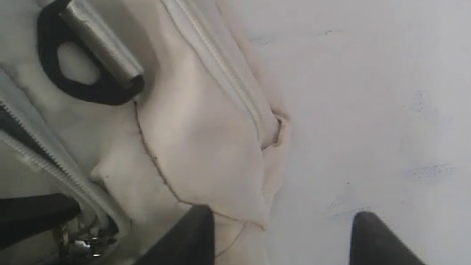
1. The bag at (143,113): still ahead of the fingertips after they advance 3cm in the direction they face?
Yes.
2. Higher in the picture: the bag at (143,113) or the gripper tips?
The bag at (143,113).
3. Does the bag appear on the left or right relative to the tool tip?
Left.
